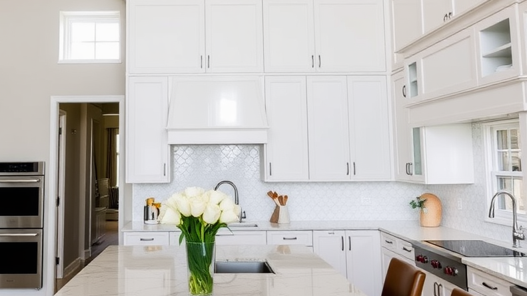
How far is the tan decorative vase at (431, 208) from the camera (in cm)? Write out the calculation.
Edges: (432, 193), (430, 227)
Real size: about 29.7 cm
Size in the image = sqrt((432 - 430)^2 + (227 - 193)^2) = 34 px
Focal length: about 590 px
Depth = focal length * real size / size in the image = 590 * 29.7 / 34 = 515.4 cm
